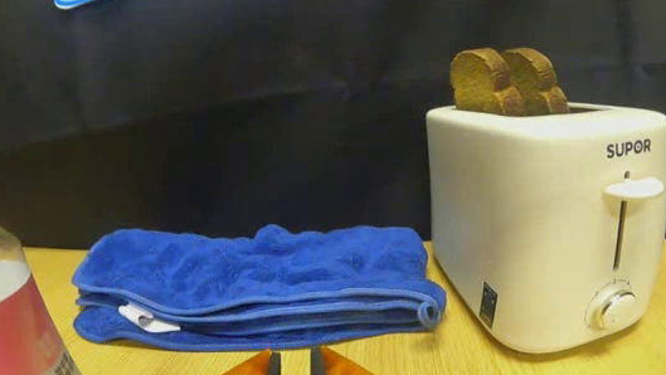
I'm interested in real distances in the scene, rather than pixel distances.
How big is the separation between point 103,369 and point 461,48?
46.3 cm

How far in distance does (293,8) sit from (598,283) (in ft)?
1.237

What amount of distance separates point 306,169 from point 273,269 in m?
0.139

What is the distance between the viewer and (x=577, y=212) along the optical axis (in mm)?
181

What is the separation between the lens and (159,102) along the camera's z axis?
40.1 centimetres

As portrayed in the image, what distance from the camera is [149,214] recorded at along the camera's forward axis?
1.458ft

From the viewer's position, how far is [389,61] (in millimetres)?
389

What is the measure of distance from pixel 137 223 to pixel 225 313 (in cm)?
24.4

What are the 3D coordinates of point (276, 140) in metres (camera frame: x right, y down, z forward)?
(-0.059, -0.056, 0.414)

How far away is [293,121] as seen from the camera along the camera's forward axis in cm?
40.7

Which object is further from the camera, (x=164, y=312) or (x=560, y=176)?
(x=164, y=312)

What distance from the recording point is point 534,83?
257 millimetres

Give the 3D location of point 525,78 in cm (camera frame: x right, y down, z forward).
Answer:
(14.5, -9.0, 26.4)

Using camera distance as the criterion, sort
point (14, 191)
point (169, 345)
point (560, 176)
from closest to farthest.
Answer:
point (560, 176), point (169, 345), point (14, 191)

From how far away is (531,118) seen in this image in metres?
0.210

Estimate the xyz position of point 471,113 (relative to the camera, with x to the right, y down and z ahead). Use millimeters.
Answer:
(104, -61, 281)

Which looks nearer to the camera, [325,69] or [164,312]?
[164,312]

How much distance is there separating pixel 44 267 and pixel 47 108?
0.771 feet

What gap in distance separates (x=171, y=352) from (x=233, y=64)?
315 millimetres

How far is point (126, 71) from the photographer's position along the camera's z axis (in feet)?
1.281

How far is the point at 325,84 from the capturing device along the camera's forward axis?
0.396 metres

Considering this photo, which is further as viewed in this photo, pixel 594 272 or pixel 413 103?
pixel 413 103

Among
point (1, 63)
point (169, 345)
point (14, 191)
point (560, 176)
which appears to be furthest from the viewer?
point (14, 191)
